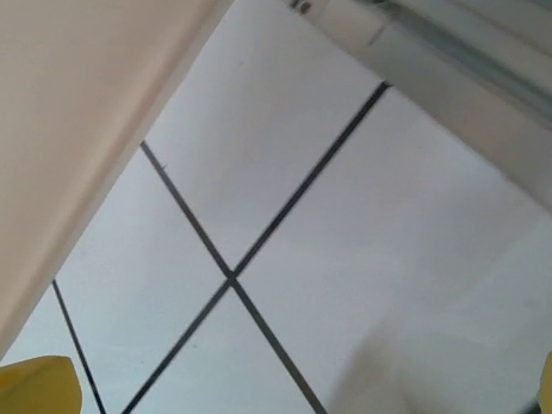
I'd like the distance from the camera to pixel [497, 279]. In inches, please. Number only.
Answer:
5
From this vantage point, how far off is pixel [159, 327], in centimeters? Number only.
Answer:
21
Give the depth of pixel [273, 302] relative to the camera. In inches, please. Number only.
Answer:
7
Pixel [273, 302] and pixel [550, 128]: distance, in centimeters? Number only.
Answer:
11
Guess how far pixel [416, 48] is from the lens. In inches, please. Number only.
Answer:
6
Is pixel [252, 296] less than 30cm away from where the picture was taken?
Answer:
yes
